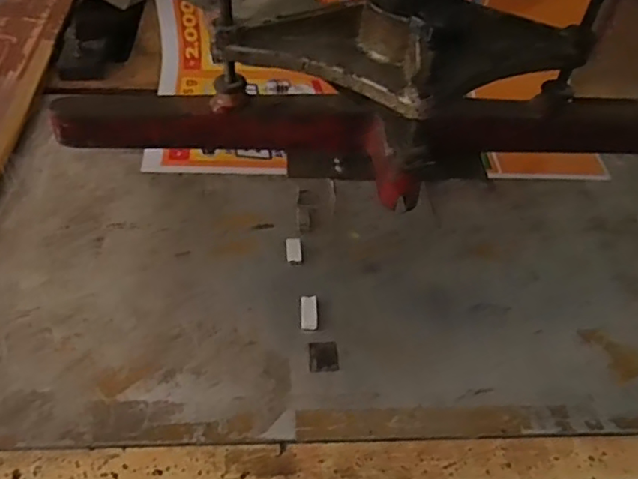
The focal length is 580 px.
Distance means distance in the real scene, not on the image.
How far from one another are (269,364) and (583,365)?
245 mm

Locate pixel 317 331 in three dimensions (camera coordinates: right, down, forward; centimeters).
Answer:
(-0.1, 7.2, 45.2)

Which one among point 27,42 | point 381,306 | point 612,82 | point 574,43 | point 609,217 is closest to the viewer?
point 574,43

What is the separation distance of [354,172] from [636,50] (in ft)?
1.60

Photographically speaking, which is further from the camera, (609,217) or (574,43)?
(609,217)

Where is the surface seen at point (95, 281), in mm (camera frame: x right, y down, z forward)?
(-184, 35, 472)

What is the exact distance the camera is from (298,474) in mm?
384

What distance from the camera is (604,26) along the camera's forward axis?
0.75m

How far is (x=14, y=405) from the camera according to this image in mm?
397

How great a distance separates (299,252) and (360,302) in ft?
0.23

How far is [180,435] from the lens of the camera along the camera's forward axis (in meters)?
0.39

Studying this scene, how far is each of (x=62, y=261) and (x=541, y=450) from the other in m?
0.40

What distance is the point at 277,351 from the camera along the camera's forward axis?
43.9cm

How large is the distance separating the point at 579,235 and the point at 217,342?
1.127 ft

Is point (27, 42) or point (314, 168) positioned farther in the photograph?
point (27, 42)

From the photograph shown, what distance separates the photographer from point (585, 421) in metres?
0.42

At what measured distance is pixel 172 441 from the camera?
389 mm

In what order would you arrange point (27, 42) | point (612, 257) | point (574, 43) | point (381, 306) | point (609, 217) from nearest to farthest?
point (574, 43)
point (381, 306)
point (612, 257)
point (609, 217)
point (27, 42)

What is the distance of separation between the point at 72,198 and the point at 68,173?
0.04 meters

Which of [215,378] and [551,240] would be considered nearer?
[215,378]

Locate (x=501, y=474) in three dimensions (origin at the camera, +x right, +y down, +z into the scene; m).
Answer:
(0.125, 0.160, 0.396)

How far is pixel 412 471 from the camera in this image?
39.0 cm

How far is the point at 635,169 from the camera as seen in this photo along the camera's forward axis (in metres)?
0.62
